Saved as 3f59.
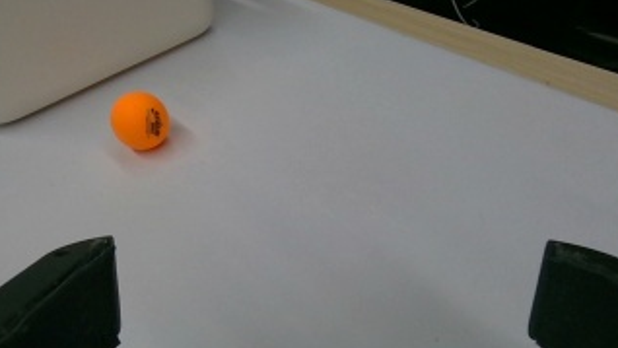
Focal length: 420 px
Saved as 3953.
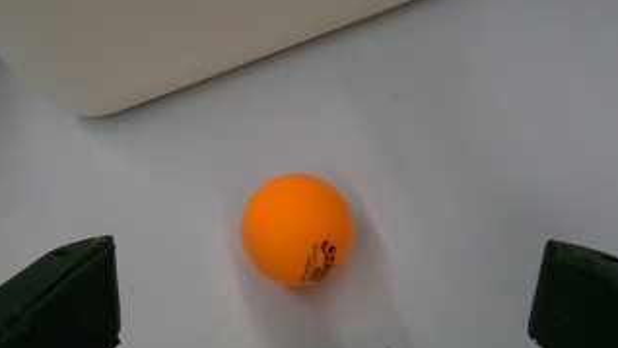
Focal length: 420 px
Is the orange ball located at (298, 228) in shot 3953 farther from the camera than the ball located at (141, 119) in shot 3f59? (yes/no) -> no
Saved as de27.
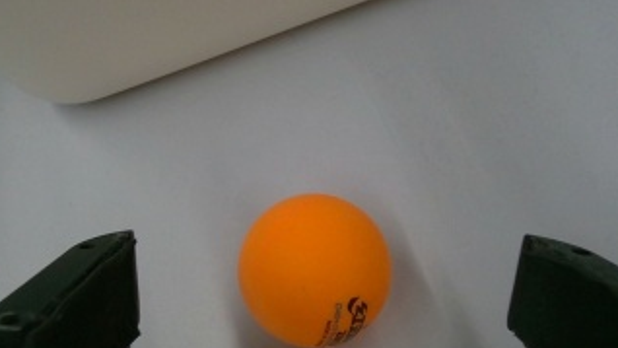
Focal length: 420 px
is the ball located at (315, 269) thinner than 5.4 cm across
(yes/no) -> yes
